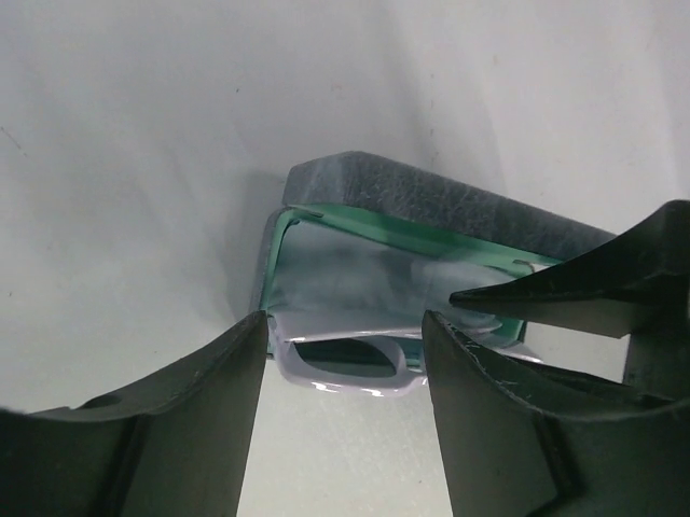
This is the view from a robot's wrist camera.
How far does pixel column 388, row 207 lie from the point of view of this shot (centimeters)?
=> Roughly 13.1 cm.
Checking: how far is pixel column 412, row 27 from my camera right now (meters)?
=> Roughly 0.220 m.
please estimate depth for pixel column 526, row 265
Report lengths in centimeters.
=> Roughly 20.4 cm.
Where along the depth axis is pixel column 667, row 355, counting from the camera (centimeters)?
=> Roughly 12.7 cm.
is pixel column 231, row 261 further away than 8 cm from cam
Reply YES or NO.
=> YES.
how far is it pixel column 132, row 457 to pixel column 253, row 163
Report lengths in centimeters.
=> Roughly 15.1 cm.
